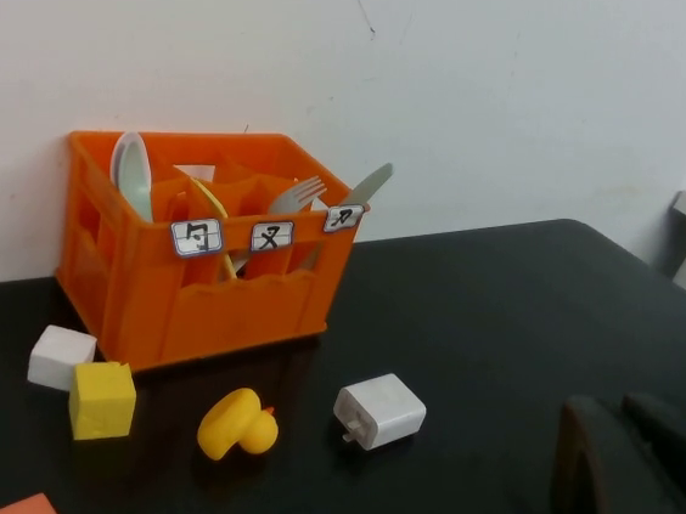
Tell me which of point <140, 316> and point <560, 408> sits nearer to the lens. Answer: Point <140, 316>.
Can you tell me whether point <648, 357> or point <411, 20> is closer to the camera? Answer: Point <411, 20>.
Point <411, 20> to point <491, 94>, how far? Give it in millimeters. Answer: 163 millimeters.
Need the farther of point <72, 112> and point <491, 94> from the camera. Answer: Point <491, 94>.
